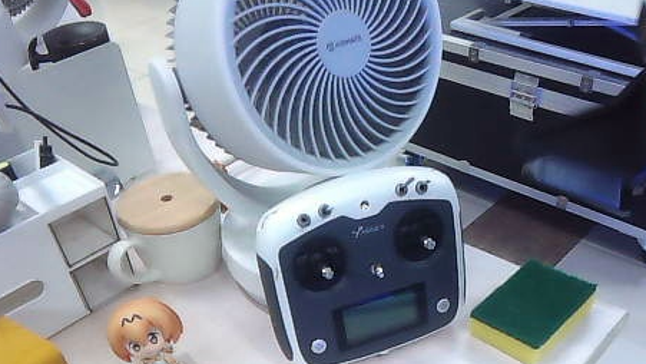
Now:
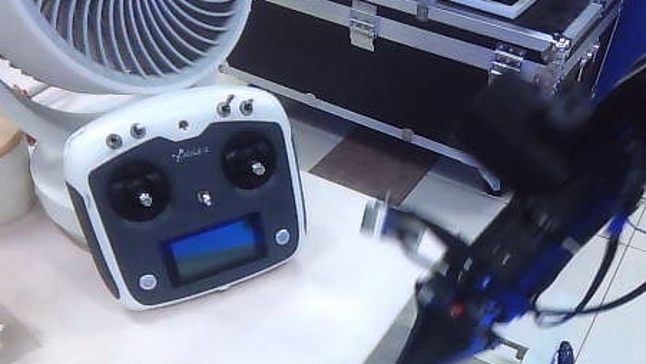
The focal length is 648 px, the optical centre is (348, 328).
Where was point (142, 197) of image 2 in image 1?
[324, 270]
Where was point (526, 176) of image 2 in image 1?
moved
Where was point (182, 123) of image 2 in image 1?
[364, 203]
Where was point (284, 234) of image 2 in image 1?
[444, 303]
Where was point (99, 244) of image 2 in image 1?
[281, 311]
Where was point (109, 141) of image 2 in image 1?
[300, 220]
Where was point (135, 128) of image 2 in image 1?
[323, 208]
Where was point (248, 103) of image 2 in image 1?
[424, 184]
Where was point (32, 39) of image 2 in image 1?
[243, 127]
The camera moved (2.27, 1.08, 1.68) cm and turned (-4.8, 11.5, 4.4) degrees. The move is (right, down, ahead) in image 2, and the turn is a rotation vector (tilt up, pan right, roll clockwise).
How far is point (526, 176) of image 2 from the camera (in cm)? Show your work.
Same point in image 1: it moved, so can't triangulate
Estimated depth ≈ 39.3 cm
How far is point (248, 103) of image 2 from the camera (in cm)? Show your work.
Same point in image 1: (424, 184)
Lens distortion: small
Corrected for the turn = (424, 184) rotated by (4.8, -11.5, -4.4) degrees = (280, 125)
Disparity in x = 280 - 248 = 32 px
Pixels from centre = 280 - 348 = -68 px
Depth = (focal length × move right - pixels from centre × move ahead) / disparity = (648 × 2.27 - (-68) × 1.68) / 32 = (1470.96 - (-114.24)) / 32 = 1585.2 / 32 = 49.5 cm
